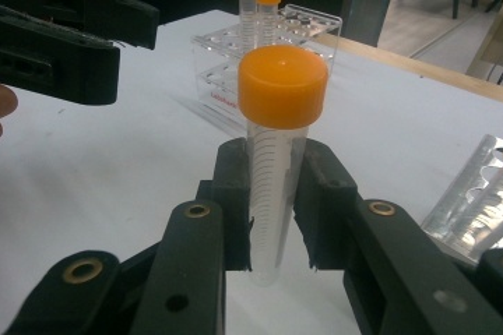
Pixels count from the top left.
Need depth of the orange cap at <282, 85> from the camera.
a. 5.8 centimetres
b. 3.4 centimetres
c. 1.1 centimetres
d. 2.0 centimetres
a
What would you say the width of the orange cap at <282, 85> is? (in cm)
1.8 centimetres
